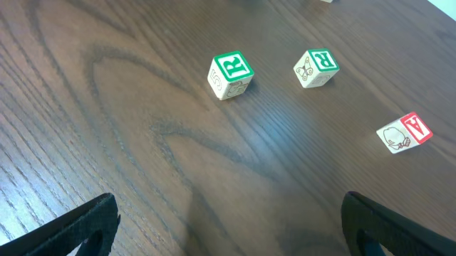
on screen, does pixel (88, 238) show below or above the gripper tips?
In the picture, pixel (88, 238) is below the gripper tips.
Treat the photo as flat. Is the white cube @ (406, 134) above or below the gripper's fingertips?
In the photo, the white cube @ (406, 134) is above the gripper's fingertips.
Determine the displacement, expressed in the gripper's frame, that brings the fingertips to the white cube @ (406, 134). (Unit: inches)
The gripper should go 7.1 in to the right, 1.2 in down and 5.4 in forward.
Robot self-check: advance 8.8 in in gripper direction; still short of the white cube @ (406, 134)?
No.
